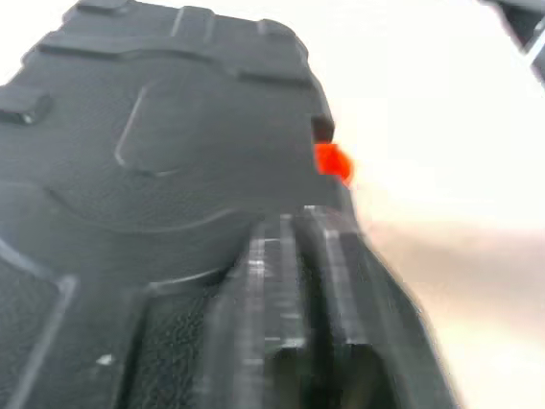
(1) What is the Euclidean distance between the lid at [168, 138] and pixel [160, 363]? Tell me briefly.
Solution: The distance is about 72 millimetres.
(2) distance camera pixel [253, 250]
Tell me briefly.
Solution: Depth: 68 millimetres.
(3) Compute the depth of pixel [303, 188] in camera coordinates. Tell me briefly.
Solution: Approximately 111 millimetres.
(4) Can you tell me whether the lid at [168, 138] or pixel [161, 12] is closer to the camera? Tell me briefly.
Solution: the lid at [168, 138]
(5) farther from camera: pixel [278, 143] than pixel [160, 363]? (yes/no)
Solution: yes
(6) Distance of pixel [303, 188] relative to pixel [66, 361]? Tell me briefly.
Solution: Best guess: 72 millimetres.
(7) So how far away from us is pixel [66, 361] in this picture? Tell me briefly.
Solution: Estimated at 63 millimetres.
